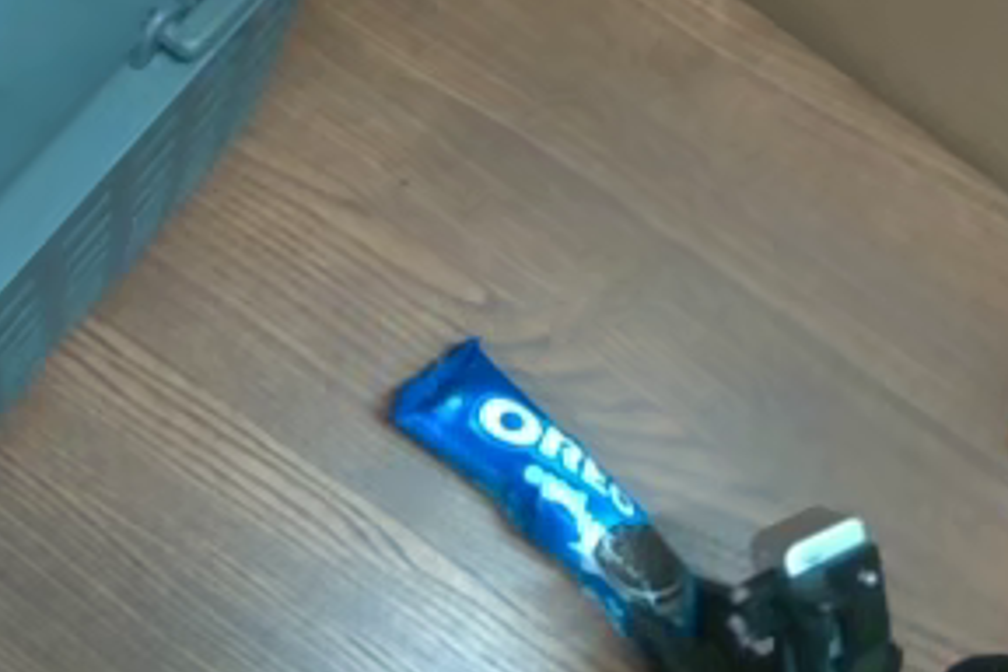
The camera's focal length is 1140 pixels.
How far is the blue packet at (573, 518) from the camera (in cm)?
52.5
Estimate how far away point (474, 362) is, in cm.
55.0
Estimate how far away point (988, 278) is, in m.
0.686
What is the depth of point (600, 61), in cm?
65.2
